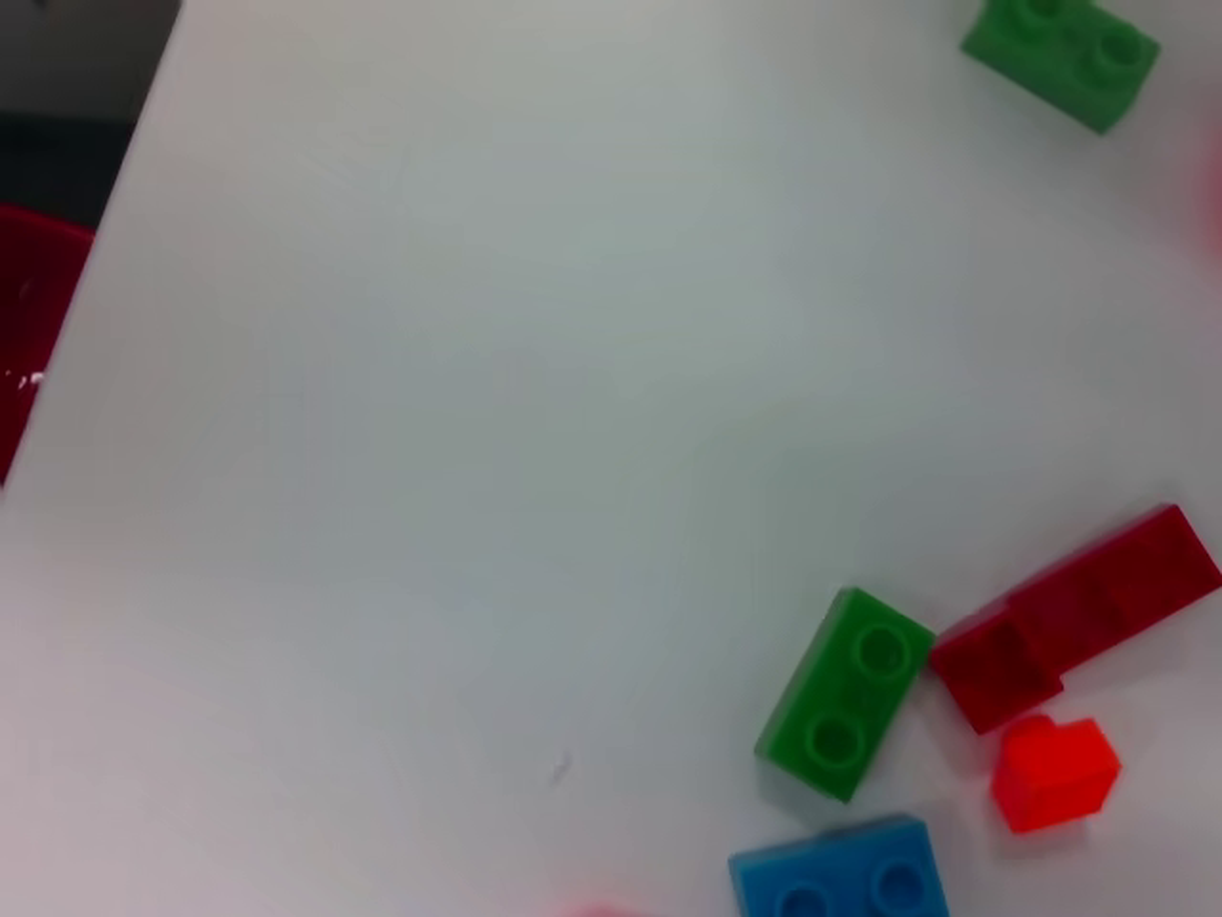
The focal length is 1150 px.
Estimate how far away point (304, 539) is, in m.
0.192
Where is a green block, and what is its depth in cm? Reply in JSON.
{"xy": [844, 694], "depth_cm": 18.7}
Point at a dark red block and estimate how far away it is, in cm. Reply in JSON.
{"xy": [1079, 616], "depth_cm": 19.5}
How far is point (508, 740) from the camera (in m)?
0.190
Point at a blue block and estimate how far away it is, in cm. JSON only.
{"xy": [841, 885], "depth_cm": 18.2}
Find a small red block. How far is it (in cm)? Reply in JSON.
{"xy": [1054, 774], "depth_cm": 18.3}
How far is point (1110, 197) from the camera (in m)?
0.216
